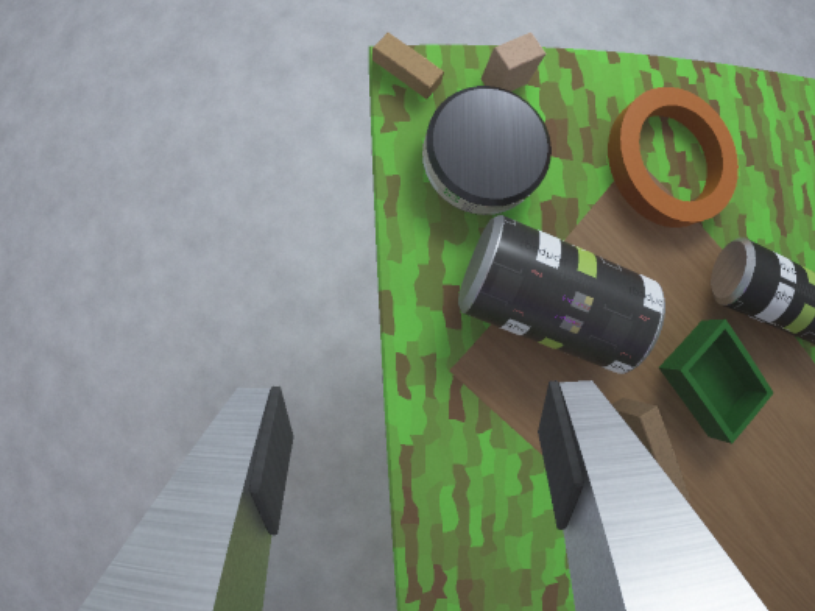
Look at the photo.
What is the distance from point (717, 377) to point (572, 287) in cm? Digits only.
17.2
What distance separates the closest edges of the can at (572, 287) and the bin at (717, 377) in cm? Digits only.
4.0
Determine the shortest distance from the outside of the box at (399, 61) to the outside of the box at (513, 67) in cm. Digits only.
3.0
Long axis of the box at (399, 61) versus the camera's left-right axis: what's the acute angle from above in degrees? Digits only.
38
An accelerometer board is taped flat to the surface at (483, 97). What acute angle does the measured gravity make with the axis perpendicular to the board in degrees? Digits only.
2
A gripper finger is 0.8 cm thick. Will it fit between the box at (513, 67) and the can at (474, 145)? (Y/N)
N
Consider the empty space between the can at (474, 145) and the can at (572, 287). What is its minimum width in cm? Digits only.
0.7
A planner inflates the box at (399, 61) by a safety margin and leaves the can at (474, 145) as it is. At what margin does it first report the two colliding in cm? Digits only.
1.6
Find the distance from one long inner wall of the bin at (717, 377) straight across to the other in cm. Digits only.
4.3
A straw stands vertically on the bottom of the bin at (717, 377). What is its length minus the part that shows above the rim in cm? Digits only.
2.8
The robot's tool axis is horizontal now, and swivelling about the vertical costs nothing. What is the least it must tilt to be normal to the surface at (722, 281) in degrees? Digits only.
0
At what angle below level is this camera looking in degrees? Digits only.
86
